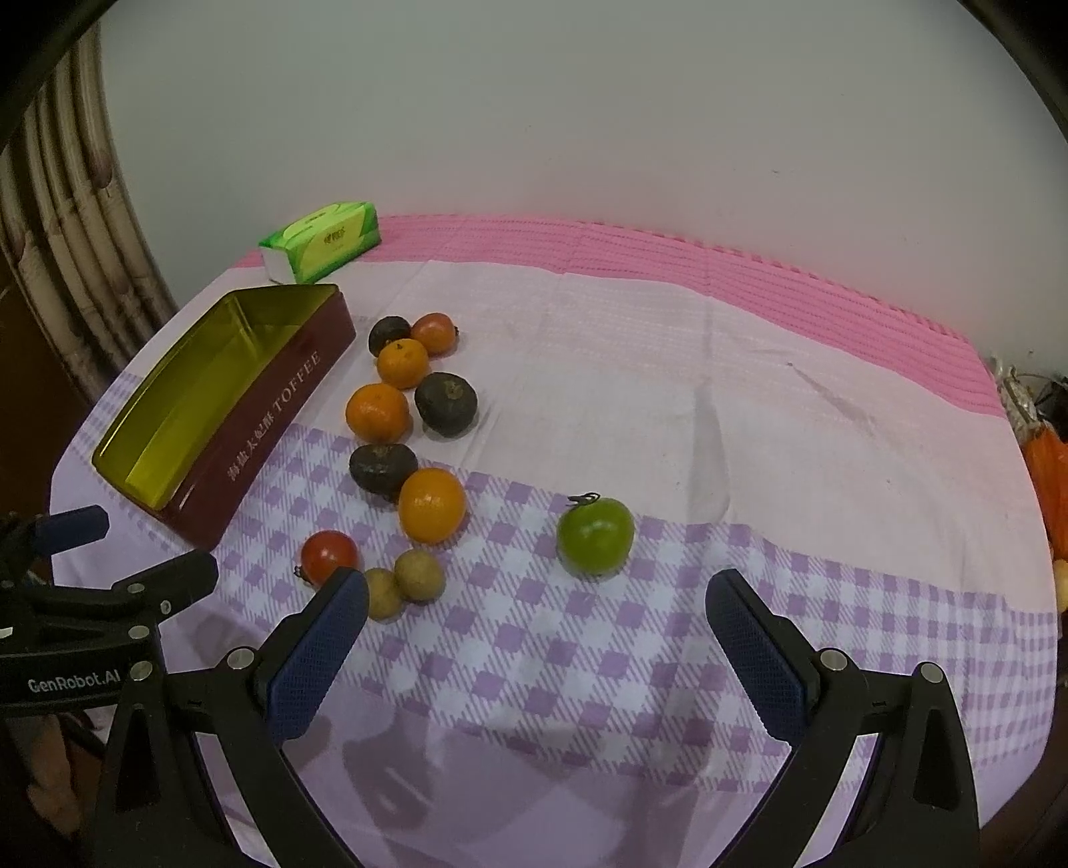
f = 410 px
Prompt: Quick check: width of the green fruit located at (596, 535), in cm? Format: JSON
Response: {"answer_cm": 3.7}

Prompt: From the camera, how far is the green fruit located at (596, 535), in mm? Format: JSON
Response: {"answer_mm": 182}

